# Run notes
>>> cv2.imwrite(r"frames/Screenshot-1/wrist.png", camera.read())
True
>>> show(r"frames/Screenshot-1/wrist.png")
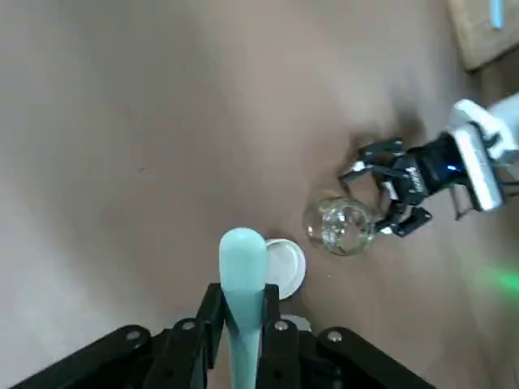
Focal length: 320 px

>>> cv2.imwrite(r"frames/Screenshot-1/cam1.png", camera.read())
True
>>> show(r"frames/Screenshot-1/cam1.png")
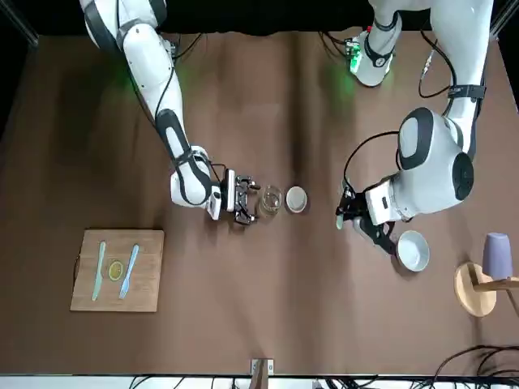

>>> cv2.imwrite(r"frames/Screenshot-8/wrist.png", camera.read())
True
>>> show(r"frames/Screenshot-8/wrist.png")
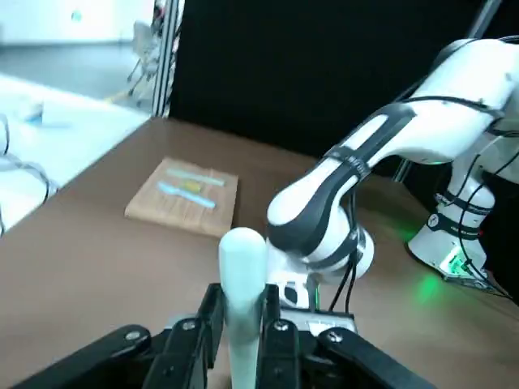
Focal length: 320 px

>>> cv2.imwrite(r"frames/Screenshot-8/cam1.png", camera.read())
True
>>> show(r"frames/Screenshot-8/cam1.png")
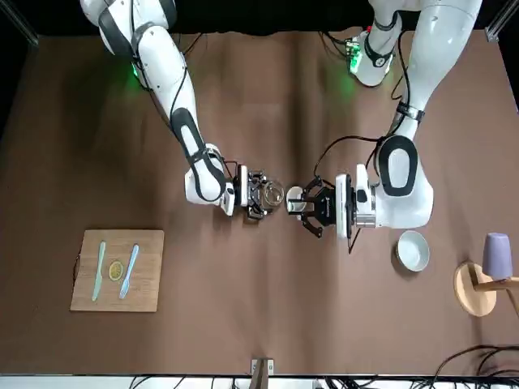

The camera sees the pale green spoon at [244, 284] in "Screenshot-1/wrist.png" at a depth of 140 mm.
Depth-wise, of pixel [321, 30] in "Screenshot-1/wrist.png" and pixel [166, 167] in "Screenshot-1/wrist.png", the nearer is pixel [166, 167] in "Screenshot-1/wrist.png".
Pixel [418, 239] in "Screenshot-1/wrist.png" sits 579 mm from the camera.
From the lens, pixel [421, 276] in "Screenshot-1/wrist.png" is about 586 mm away.
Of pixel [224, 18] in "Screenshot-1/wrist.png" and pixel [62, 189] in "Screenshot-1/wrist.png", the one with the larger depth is pixel [224, 18] in "Screenshot-1/wrist.png".
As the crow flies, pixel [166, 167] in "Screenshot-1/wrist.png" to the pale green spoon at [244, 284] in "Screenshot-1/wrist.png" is 272 mm.
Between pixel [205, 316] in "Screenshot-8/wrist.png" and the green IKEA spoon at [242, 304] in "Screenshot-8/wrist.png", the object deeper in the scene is the green IKEA spoon at [242, 304] in "Screenshot-8/wrist.png".
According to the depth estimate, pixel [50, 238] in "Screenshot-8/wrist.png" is 575 mm from the camera.
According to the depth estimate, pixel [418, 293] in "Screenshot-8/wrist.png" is 742 mm from the camera.
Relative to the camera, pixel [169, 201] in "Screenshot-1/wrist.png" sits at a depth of 382 mm.
